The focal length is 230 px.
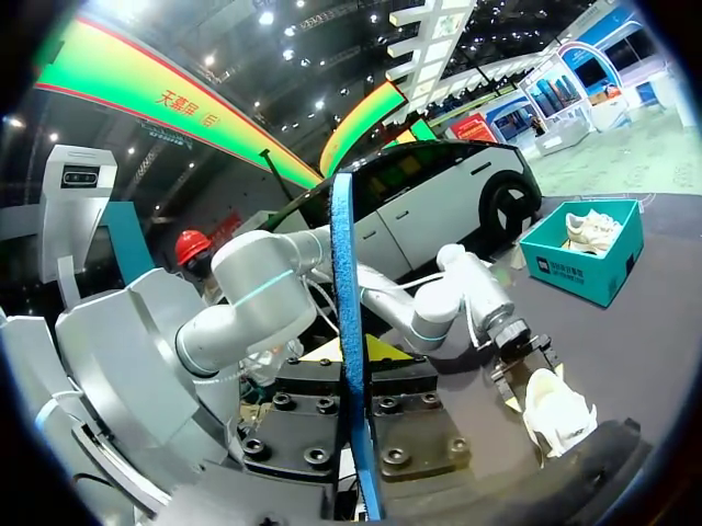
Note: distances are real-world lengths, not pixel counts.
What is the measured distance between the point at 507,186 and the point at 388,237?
66.62 inches

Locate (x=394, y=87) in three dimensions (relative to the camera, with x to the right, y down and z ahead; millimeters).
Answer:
(1166, -5063, 5746)

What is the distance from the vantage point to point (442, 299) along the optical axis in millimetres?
439

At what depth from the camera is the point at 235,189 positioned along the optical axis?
625.9cm

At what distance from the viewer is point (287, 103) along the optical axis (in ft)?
18.160

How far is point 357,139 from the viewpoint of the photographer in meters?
6.248

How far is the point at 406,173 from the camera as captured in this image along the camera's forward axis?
255.7 centimetres

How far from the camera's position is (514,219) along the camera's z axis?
2.483 m

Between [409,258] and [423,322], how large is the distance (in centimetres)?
221.9

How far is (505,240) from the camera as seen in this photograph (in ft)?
8.317

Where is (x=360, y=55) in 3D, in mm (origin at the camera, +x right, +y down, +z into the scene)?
(120, -5739, 4961)

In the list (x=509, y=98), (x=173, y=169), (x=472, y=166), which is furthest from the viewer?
(x=509, y=98)

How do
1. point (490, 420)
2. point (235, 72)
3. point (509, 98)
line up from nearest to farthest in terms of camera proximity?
point (490, 420) < point (235, 72) < point (509, 98)

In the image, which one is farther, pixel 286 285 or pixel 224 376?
pixel 224 376

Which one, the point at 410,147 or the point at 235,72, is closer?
the point at 410,147

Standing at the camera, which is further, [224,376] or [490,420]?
[224,376]

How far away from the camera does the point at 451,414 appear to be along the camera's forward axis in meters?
0.397

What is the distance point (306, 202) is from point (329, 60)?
5124 mm

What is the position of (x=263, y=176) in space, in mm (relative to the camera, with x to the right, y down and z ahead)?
(-2782, -2276, 6368)

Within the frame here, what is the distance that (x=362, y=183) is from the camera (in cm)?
262.4

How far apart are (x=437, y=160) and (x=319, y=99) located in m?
5.308

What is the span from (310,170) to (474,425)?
713.8cm

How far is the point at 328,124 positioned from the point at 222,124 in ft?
10.765
